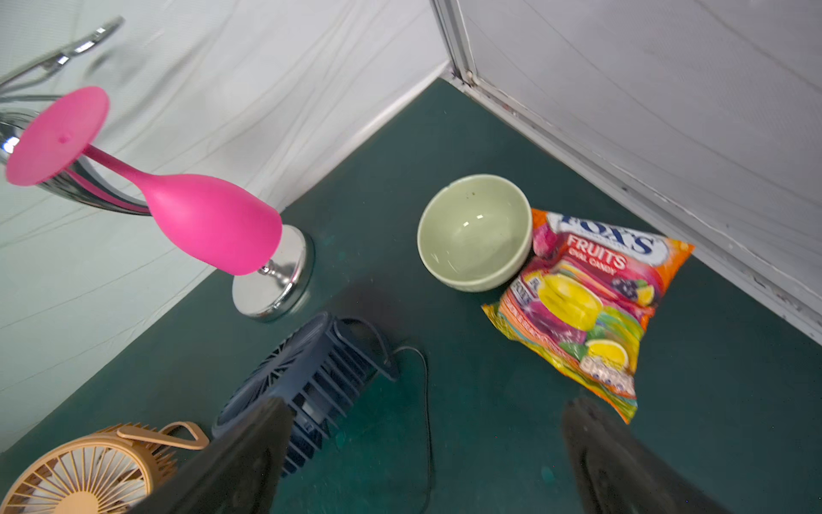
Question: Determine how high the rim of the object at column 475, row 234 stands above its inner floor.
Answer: 2.1 inches

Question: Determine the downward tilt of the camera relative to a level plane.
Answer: 54 degrees

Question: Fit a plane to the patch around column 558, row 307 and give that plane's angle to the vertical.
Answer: 72 degrees

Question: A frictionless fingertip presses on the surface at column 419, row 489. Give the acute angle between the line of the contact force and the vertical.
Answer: 0 degrees

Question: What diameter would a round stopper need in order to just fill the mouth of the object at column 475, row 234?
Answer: 4.3 inches

